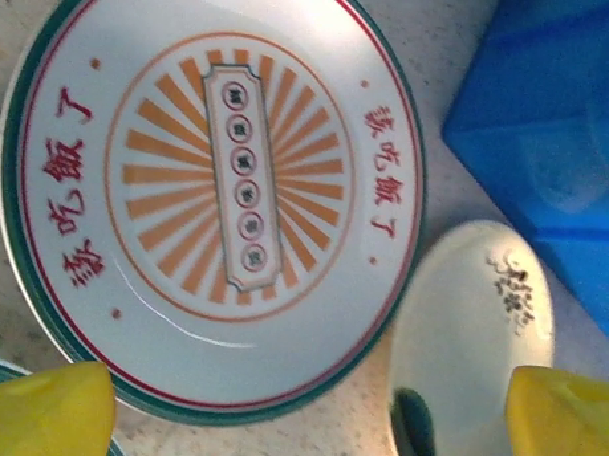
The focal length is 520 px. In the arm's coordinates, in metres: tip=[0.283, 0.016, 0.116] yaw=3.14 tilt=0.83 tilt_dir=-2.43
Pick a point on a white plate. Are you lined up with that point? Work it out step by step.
White plate: at (476, 306)
Spot straight below the gripper: (123, 316)
Offset right in the picture ≈ 0.211 m
Offset up in the picture ≈ -0.019 m
Picture right, in the arm's axes = (cos(yaw), sin(yaw)) = (cos(3.14), sin(3.14)) = (-1.000, 0.002)
Picture up, in the arm's axes = (-sin(yaw), cos(yaw)) = (-0.002, -1.000)
Move = offset right × picture right + offset up × picture up = 0.211 × (-1.000, 0.002) + (-0.019) × (-0.002, -1.000) = (-0.211, 0.019) m
Goal = tip + move = (0.283, 0.016) + (-0.211, 0.019) = (0.072, 0.035) m
Length of the move = √((-0.211)² + 0.019²) = 0.212 m
Lined up (within 0.02 m)? 0.212 ≥ 0.02, so no
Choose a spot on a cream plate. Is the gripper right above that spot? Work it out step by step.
Cream plate: at (211, 190)
Spot straight below the gripper: (123, 316)
Offset right in the picture ≈ 0.035 m
Offset up in the picture ≈ 0.043 m
Picture right, in the arm's axes = (cos(yaw), sin(yaw)) = (cos(3.14), sin(3.14)) = (-1.000, 0.002)
Picture up, in the arm's axes = (-sin(yaw), cos(yaw)) = (-0.002, -1.000)
Move = offset right × picture right + offset up × picture up = 0.035 × (-1.000, 0.002) + 0.043 × (-0.002, -1.000) = (-0.035, -0.043) m
Goal = tip + move = (0.283, 0.016) + (-0.035, -0.043) = (0.248, -0.027) m
Length of the move = √((-0.035)² + (-0.043)²) = 0.055 m
Lined up (within 0.02 m)? 0.055 ≥ 0.02, so no
